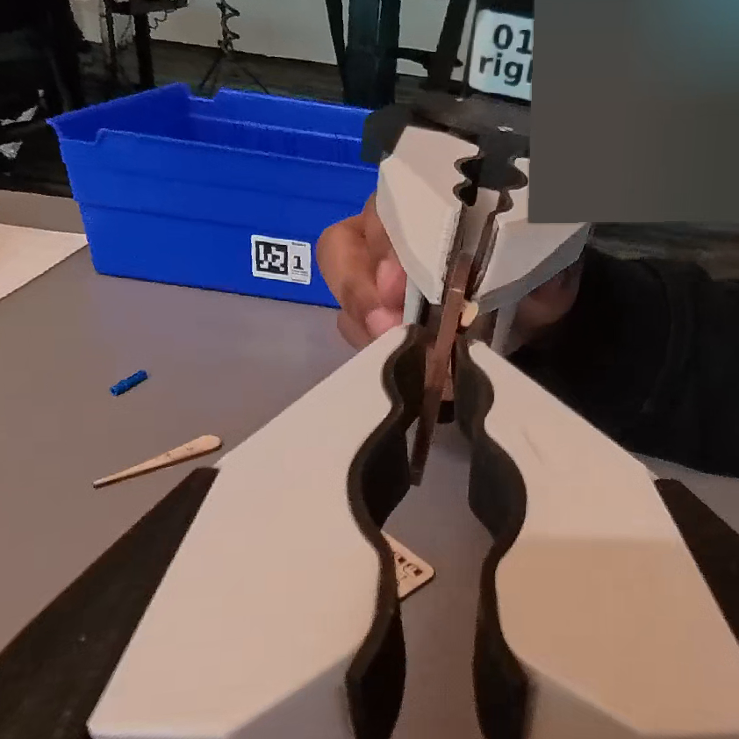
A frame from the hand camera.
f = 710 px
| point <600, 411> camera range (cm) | 36 |
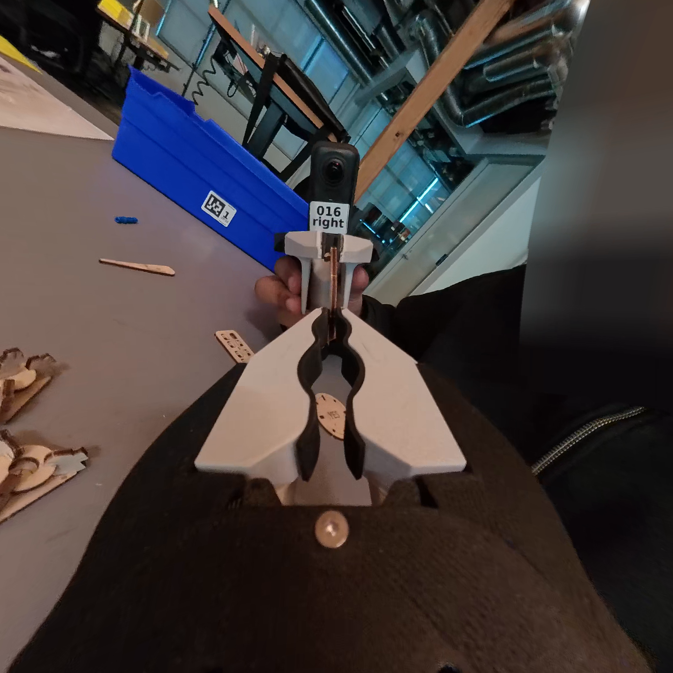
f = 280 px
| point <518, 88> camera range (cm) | 266 |
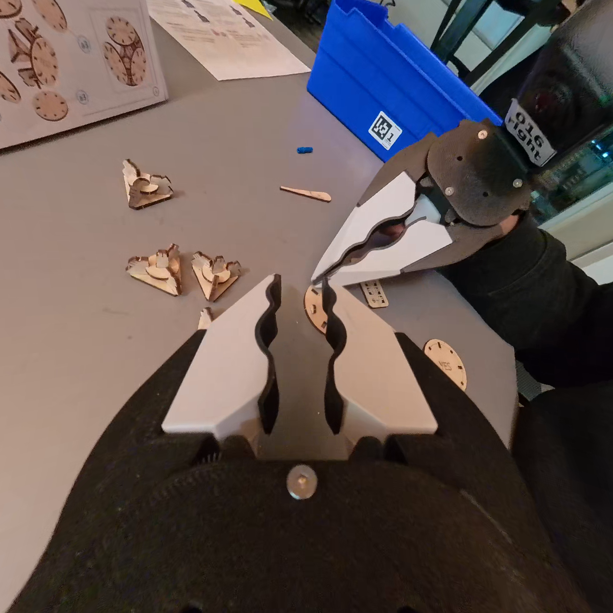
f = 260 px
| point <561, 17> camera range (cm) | 98 |
